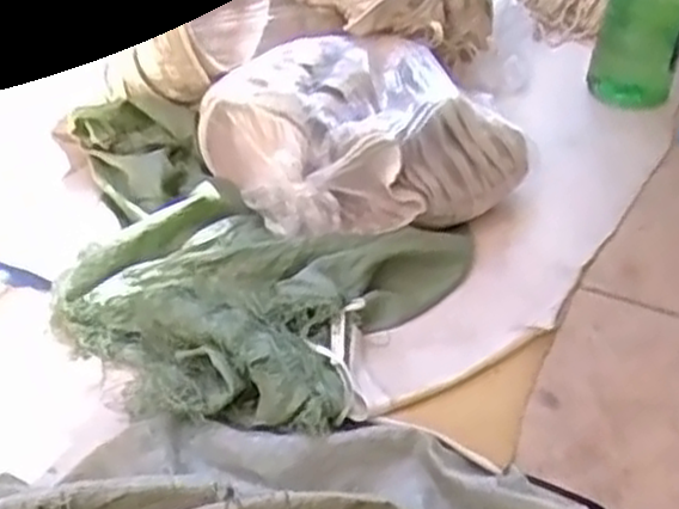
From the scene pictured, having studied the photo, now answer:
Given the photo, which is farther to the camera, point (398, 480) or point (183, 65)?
point (183, 65)

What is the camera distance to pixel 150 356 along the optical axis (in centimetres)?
108.4

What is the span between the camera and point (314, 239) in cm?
125.1

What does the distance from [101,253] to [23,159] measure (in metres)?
0.51

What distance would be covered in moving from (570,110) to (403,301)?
0.76 meters

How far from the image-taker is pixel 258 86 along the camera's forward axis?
1.30m

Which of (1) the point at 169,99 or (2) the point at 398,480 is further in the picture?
(1) the point at 169,99

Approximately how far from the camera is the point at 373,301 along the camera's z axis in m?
1.17

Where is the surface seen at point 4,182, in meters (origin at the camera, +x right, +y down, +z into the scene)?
(-0.565, -0.122, 1.531)

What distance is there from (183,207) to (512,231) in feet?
1.65

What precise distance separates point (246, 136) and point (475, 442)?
1.839ft

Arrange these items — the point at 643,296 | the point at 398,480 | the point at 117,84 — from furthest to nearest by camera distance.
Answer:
1. the point at 117,84
2. the point at 643,296
3. the point at 398,480

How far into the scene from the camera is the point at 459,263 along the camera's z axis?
1277mm

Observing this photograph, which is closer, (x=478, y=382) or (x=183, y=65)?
(x=478, y=382)

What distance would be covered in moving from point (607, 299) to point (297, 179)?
475 mm

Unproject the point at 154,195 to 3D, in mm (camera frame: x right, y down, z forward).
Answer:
(-270, -87, 1324)

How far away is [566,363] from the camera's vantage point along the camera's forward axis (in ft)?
3.79

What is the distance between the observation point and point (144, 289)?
1.12 metres

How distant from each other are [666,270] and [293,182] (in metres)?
0.56

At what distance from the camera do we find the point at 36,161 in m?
1.57

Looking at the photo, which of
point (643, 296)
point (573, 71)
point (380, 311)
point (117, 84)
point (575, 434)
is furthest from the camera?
point (573, 71)

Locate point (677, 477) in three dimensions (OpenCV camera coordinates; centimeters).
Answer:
(38.4, 25.4, 101.7)

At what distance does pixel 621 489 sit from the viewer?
3.282ft
